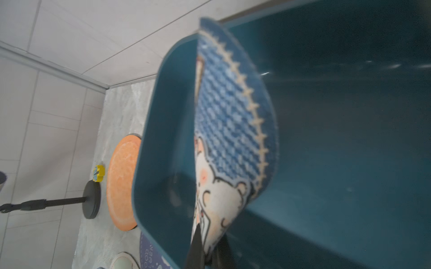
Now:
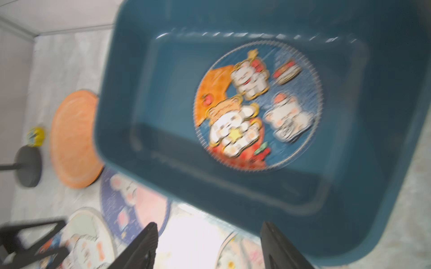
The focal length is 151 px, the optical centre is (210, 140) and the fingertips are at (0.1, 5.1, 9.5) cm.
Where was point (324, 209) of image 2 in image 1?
out of view
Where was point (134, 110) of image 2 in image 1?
[171, 159]
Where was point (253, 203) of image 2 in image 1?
out of view
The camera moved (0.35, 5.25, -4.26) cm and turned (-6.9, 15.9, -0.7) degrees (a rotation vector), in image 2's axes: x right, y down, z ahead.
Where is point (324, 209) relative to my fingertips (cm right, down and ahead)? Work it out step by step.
Match in image 1: out of view, so can't triangulate
Depth ≈ 18.0 cm
Right of the camera ≈ 13.7 cm
Down from the camera ≈ 7.7 cm
Offset = (right, down, depth) - fingertips = (13.7, 7.7, 18.0) - (0.1, 5.1, 9.5) = (13.6, 2.6, 8.5) cm
Would the fingertips close on that exact spot? no
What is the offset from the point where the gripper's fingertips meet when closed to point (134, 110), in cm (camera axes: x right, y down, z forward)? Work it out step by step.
Match in image 1: (171, 159)
Lens distortion: small, but non-square pixels can throw off triangulation
Depth ≈ 28.7 cm
Right of the camera ≈ -14.4 cm
Down from the camera ≈ -5.2 cm
Offset = (right, down, depth) - fingertips = (-14.4, -5.2, 28.7) - (0.1, 5.1, 9.5) = (-14.5, -10.3, 19.2) cm
Would the fingertips close on that exact spot? no
